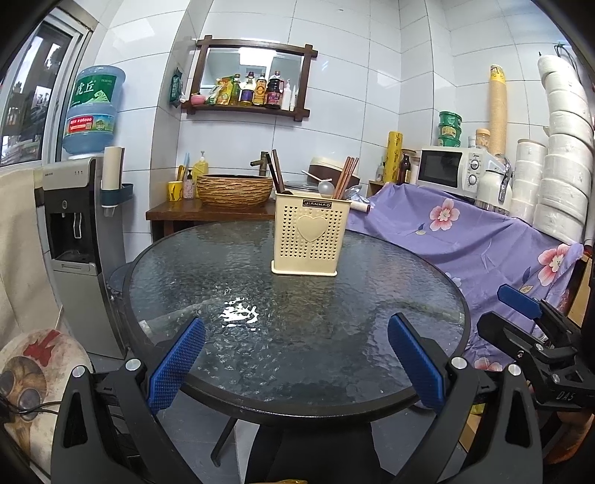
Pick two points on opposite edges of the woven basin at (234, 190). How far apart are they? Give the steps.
True span ≈ 14.8 cm
Opposite edges: (233, 209), (234, 175)
Apparent span = sqrt((234 - 233)^2 + (209 - 175)^2) = 34 px
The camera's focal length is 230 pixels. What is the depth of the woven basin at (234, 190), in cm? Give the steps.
Distance from the camera = focal length * true span / apparent span = 230 * 14.8 / 34 = 100.1 cm
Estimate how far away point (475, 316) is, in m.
0.573
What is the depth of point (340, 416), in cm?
16.8
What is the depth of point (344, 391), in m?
0.203
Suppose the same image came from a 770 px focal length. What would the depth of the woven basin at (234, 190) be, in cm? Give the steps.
Distance from the camera = focal length * true span / apparent span = 770 * 14.8 / 34 = 335.2 cm
